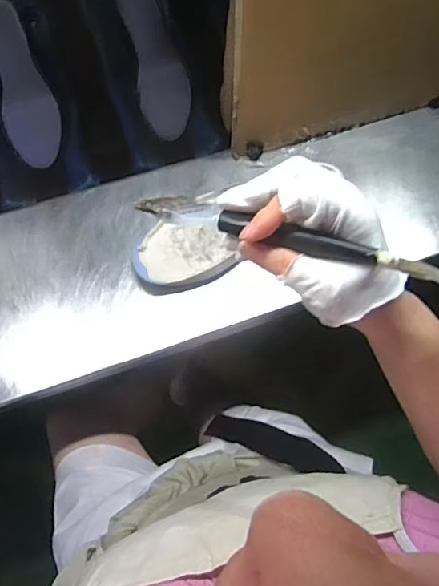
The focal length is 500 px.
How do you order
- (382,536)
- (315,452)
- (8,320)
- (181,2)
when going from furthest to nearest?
(181,2)
(8,320)
(315,452)
(382,536)

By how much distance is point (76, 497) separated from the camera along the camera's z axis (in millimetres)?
659

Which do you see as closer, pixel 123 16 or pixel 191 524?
pixel 191 524

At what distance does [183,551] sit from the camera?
0.29 meters

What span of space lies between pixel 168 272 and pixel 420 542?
415 millimetres

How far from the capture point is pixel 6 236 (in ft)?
2.13

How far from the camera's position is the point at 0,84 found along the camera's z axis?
717 millimetres

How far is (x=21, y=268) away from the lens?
63.4 centimetres

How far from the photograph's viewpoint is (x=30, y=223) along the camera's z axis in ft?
2.16

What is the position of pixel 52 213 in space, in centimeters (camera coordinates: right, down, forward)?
(-21.9, -10.4, 66.4)

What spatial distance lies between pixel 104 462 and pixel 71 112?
1.639ft

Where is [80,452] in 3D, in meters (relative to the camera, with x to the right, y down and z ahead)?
(-0.195, 0.224, 0.710)

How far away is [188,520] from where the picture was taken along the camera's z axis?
321 mm

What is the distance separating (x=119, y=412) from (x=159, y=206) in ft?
2.07

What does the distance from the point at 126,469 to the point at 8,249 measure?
0.33 m

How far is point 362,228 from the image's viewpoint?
29.3cm

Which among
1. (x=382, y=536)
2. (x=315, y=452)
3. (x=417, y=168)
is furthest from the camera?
(x=417, y=168)

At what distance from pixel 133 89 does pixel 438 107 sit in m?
0.46

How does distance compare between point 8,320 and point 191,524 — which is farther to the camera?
point 8,320

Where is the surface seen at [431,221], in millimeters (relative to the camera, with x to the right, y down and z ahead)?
(289, -97, 678)

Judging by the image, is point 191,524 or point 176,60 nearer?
point 191,524

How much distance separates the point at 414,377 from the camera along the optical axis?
1.142ft

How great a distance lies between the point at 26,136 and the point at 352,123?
0.47 metres
